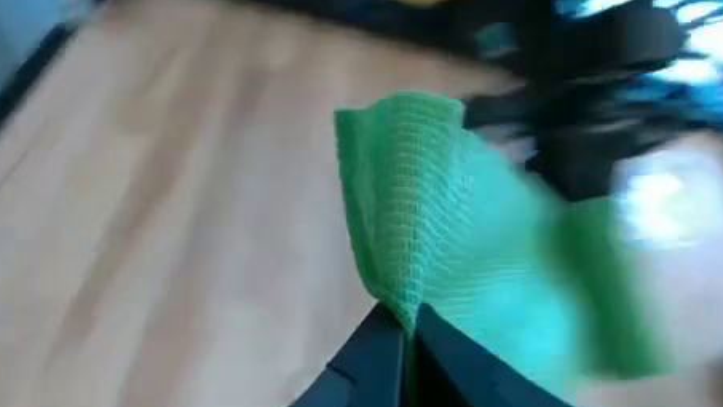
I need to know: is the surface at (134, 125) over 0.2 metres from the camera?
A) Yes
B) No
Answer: A)
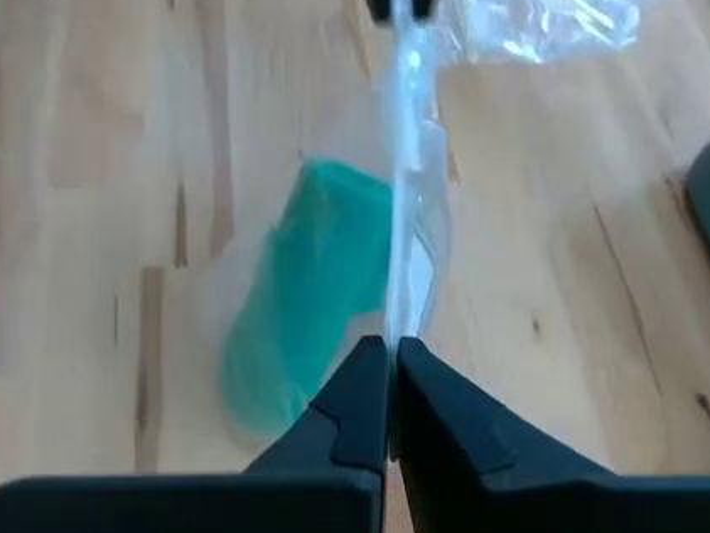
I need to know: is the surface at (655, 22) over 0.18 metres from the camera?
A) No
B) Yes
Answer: B)
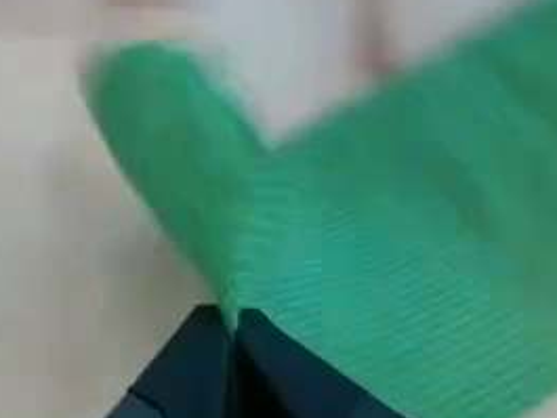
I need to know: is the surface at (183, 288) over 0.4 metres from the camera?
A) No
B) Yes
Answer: A)
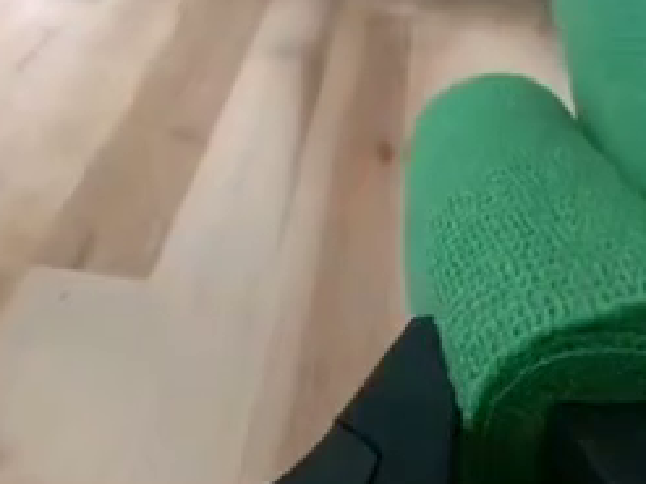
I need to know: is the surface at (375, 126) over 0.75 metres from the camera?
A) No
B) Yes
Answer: A)
